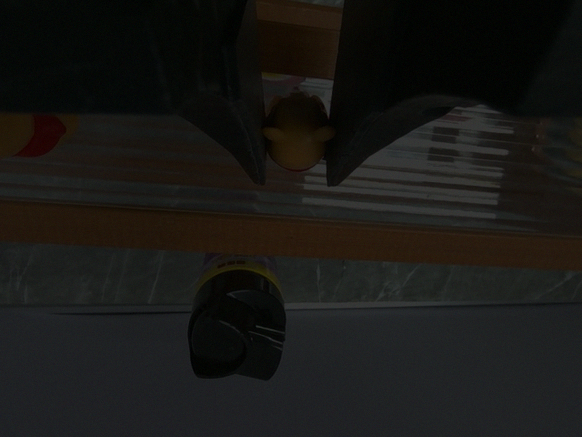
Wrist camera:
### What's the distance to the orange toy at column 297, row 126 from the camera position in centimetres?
about 11.9 cm

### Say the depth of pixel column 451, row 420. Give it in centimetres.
about 34.7 cm

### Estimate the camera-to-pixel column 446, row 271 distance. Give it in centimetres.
about 53.3 cm

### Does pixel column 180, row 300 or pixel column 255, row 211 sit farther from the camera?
pixel column 180, row 300

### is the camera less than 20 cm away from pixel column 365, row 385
no

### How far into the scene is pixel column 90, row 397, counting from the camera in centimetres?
about 36.3 cm

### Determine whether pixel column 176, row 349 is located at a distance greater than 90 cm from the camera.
no

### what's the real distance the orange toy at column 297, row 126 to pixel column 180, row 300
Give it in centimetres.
about 43.3 cm

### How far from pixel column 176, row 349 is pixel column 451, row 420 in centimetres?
about 31.4 cm

